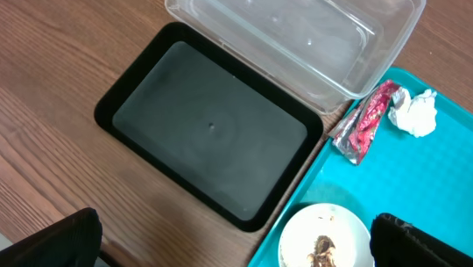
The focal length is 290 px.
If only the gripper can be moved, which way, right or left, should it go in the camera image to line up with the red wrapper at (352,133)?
Right

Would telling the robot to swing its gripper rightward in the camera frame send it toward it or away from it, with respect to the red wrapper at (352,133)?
Toward it

